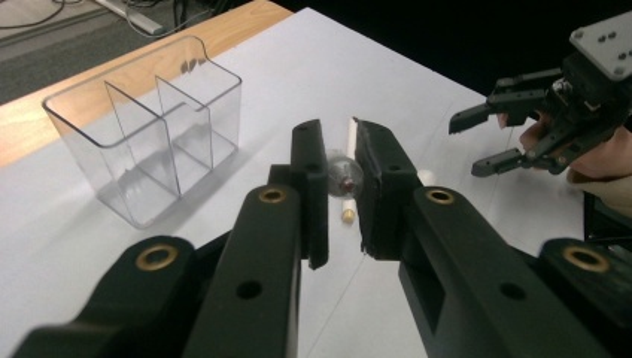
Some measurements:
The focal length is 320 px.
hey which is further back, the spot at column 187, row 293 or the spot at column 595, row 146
spot at column 595, row 146
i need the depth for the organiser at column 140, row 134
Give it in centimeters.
20.5
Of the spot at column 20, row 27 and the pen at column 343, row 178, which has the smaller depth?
pen at column 343, row 178
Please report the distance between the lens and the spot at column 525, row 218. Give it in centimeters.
36.4
